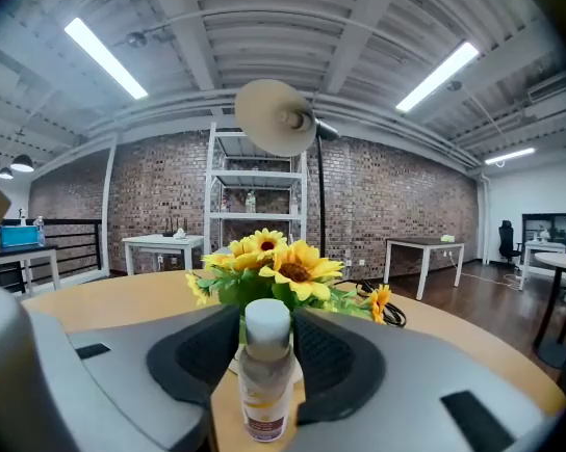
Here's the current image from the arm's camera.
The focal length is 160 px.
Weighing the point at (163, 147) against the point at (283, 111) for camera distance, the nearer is the point at (283, 111).
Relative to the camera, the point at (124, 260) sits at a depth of 1.9 meters.
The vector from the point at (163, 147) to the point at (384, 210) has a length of 3.8 meters.
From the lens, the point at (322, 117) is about 2.3 meters away.
